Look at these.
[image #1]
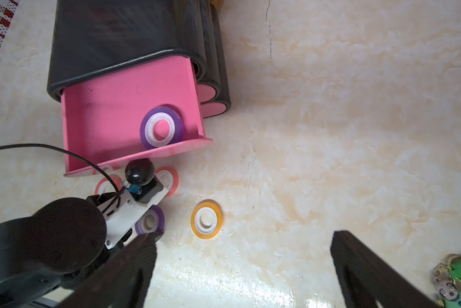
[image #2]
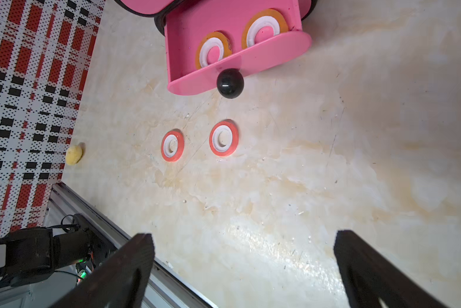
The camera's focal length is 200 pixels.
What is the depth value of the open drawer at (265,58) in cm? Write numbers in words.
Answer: twenty-one centimetres
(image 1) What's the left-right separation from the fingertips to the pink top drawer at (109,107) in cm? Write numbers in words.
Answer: left: eighteen centimetres
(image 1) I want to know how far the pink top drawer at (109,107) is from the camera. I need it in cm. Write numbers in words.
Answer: twenty-seven centimetres
